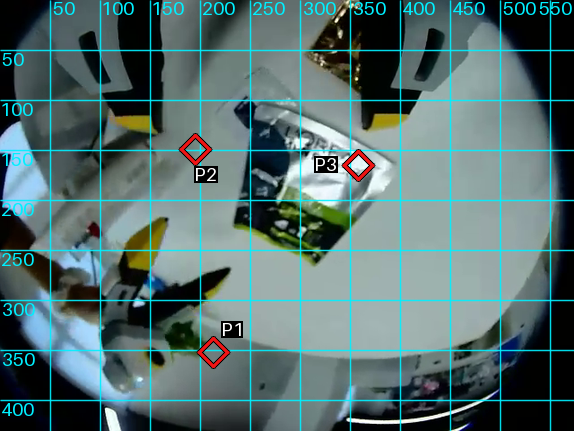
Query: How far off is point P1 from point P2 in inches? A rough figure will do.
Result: ~105 inches
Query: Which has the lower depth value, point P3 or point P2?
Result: Point P3
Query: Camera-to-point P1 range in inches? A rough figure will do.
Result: ~75 inches
